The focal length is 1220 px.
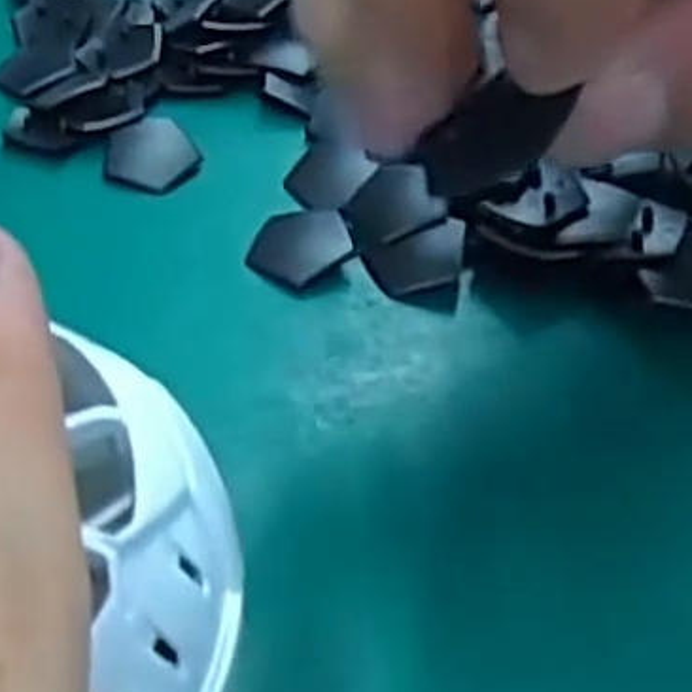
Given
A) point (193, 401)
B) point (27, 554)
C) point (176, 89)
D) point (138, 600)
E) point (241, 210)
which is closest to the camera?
point (27, 554)

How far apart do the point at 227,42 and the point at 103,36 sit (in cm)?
2.9

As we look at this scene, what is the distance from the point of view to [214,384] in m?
0.21

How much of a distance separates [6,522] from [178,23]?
19.4 cm

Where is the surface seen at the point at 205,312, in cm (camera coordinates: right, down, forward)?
(-2.5, -0.6, 21.8)

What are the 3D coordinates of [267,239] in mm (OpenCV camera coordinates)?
(-15, -20, 229)

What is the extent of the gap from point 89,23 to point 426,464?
0.443 feet

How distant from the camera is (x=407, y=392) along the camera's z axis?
205 mm

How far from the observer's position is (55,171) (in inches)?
9.37

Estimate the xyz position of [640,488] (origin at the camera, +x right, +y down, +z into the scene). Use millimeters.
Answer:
(52, 25, 225)

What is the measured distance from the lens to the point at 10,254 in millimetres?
113

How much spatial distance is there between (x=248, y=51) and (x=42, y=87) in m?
0.04

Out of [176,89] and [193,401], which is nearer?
[193,401]

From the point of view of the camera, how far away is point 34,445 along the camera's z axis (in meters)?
0.10

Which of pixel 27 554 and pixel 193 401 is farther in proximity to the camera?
pixel 193 401

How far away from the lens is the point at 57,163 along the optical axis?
9.40 inches

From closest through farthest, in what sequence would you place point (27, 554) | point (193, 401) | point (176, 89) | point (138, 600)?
point (27, 554)
point (138, 600)
point (193, 401)
point (176, 89)

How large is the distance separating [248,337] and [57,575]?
0.415ft

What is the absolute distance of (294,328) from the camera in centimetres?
21.4

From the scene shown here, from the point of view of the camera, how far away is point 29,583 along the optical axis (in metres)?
0.09

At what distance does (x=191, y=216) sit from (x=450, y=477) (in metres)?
0.07

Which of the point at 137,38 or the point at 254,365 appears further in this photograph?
the point at 137,38

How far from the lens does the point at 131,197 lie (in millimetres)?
235
